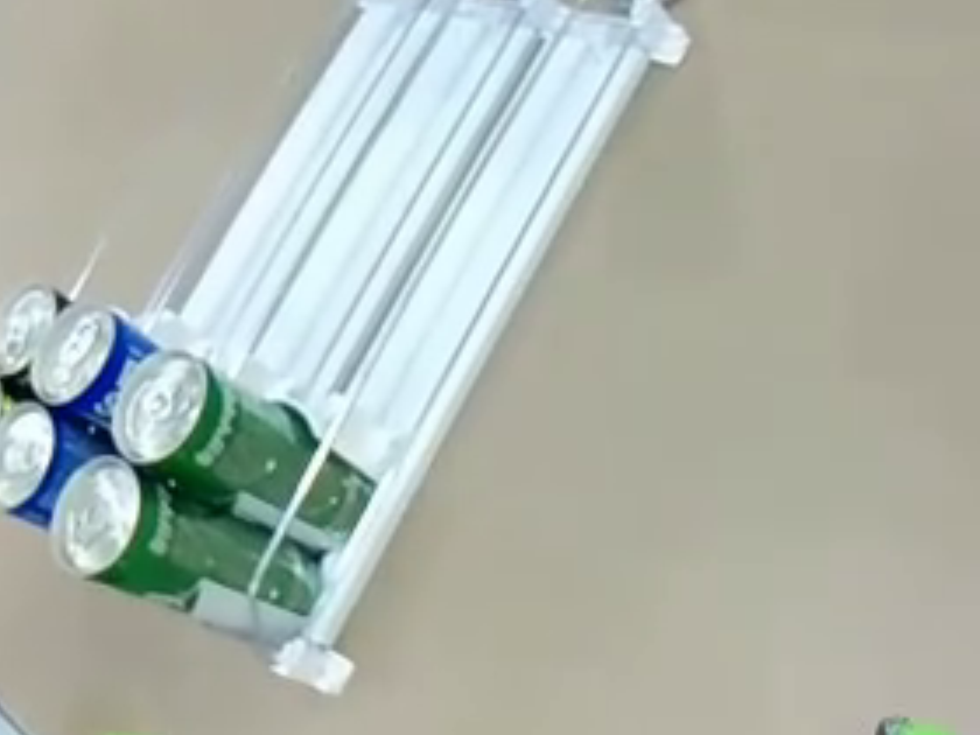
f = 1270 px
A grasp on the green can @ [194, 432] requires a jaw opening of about five centimetres.
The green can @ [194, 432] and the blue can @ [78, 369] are eight centimetres apart.
